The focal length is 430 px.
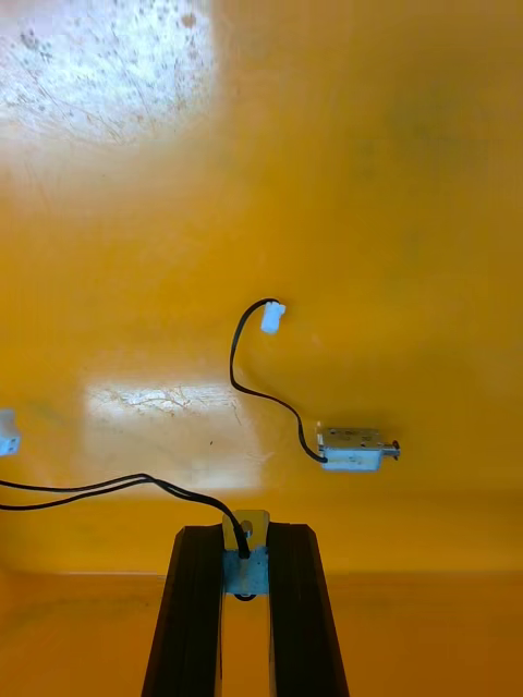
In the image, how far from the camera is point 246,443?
0.528 ft

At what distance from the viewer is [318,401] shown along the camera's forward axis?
0.15 m

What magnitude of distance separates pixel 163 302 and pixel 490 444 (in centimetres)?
12.8

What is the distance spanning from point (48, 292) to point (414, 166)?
0.11m

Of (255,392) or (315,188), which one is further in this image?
(255,392)

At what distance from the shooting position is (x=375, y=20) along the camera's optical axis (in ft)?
0.32

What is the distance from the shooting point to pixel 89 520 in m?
0.19

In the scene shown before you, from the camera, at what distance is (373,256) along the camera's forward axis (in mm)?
125

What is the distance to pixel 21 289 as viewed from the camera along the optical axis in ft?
0.44

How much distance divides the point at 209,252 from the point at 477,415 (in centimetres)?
10.8

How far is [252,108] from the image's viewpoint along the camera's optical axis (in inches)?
4.27

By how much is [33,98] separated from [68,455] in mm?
125

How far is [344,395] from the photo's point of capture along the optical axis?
0.487 ft

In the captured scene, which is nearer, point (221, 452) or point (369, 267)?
point (369, 267)

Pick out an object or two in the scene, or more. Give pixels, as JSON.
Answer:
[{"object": "white connector", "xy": [8, 430]}]

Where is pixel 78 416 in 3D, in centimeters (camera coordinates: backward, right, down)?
(-15.9, -6.4, 2.9)

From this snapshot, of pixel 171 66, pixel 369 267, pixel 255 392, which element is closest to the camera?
pixel 171 66

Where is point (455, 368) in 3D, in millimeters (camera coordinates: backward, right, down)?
(-141, 68, 10)
